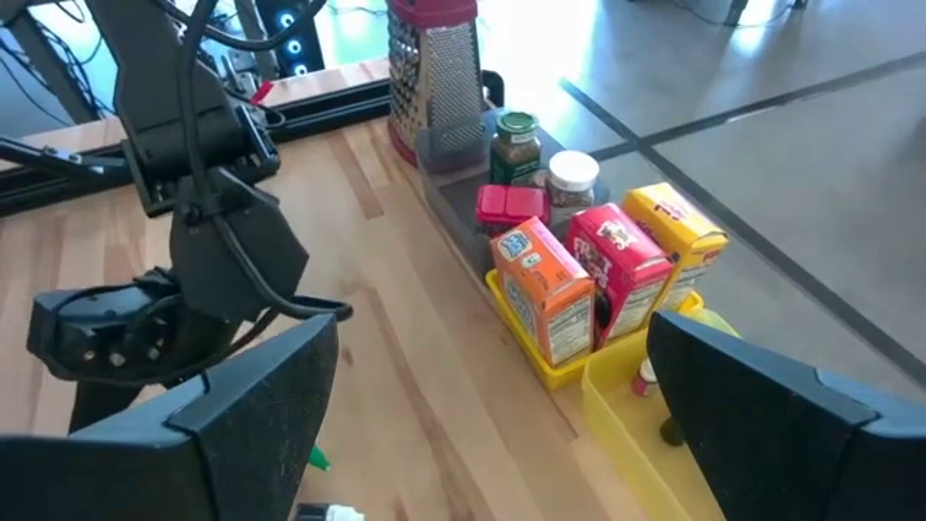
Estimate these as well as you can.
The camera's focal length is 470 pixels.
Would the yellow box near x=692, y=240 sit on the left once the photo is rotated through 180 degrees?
yes
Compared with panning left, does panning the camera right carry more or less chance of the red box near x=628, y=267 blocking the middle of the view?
more
